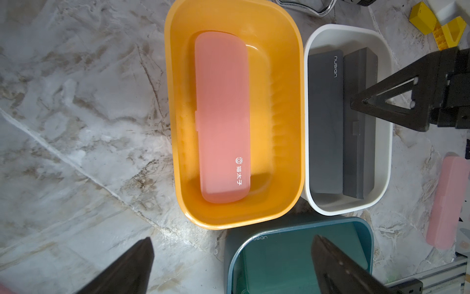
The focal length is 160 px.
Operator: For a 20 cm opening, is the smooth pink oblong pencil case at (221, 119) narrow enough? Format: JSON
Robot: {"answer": true}
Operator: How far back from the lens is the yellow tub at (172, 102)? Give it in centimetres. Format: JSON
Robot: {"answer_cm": 16.8}
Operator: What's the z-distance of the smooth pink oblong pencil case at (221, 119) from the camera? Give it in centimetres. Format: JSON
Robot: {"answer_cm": 22.4}
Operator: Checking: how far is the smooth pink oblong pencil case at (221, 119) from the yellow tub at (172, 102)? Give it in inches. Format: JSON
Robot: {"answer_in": 2.8}
